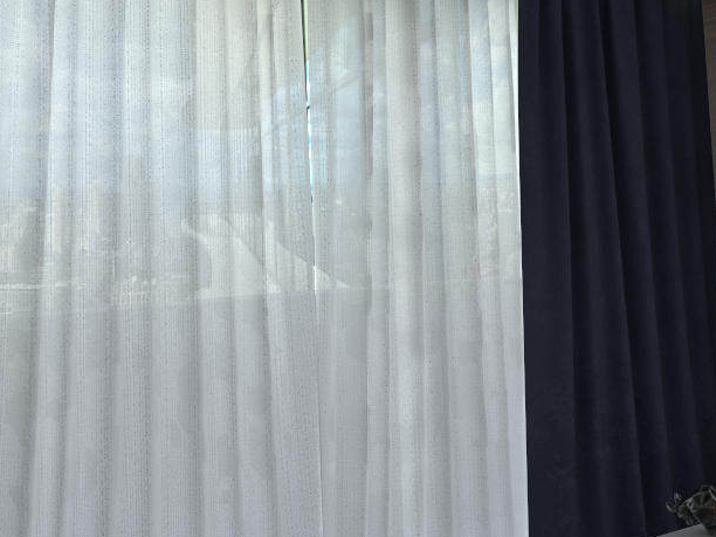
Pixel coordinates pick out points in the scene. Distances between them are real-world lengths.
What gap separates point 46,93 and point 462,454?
6.50 feet

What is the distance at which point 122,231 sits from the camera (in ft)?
10.6

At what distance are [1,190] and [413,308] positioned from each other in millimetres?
1459

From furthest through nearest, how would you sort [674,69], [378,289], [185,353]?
1. [674,69]
2. [378,289]
3. [185,353]

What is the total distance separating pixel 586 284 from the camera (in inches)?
165

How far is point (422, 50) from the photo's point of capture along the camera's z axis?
3.83 meters

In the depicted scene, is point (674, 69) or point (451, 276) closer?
point (451, 276)

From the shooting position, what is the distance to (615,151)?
4.34 metres

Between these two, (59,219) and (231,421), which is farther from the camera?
(231,421)

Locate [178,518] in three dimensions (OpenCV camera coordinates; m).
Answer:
(-0.55, 0.76, 3.36)

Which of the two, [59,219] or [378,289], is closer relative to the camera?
[59,219]

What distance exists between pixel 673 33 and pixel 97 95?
2632mm

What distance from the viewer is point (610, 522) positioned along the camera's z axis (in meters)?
4.28

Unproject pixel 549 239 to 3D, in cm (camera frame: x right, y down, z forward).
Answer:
(76, -11, 412)

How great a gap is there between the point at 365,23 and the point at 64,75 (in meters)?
1.07

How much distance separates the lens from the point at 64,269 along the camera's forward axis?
314cm

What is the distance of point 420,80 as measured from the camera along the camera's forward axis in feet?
12.3

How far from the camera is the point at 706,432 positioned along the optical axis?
4615 mm

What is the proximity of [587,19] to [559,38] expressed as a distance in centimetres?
22

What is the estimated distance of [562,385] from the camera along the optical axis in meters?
4.11

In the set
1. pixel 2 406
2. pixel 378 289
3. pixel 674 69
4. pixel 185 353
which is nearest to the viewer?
pixel 2 406

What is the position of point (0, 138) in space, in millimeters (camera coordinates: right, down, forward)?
(-1033, -379, 3048)

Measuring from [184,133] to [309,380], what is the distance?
3.06ft
